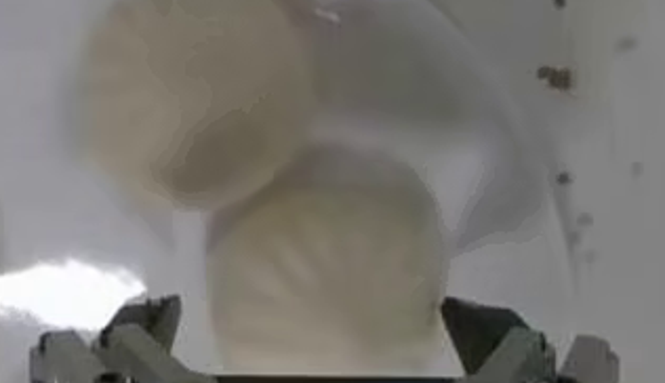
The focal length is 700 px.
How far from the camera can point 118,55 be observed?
222 mm

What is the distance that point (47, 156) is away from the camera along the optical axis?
24.1cm

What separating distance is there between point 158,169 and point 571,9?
6.58 inches

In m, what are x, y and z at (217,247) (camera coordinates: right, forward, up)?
(-0.041, 0.245, -0.019)

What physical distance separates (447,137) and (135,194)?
0.113 meters

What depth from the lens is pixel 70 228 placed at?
245mm

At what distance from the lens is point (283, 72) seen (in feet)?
0.751

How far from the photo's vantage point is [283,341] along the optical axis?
0.230 m

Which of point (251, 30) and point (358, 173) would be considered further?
point (358, 173)

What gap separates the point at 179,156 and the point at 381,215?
70 millimetres

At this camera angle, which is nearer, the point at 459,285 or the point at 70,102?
the point at 70,102

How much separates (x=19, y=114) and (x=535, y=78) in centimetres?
19.1

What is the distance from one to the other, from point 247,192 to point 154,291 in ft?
0.171

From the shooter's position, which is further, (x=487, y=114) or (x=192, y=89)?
(x=487, y=114)

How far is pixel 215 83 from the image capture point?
222mm

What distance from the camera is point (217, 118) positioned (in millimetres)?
225

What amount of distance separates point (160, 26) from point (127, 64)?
17 mm

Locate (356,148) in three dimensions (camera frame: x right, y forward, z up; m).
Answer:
(0.008, 0.255, 0.016)

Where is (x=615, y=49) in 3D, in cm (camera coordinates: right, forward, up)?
(10.8, 27.4, 5.5)

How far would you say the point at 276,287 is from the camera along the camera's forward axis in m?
0.226

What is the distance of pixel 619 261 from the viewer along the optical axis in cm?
28.0
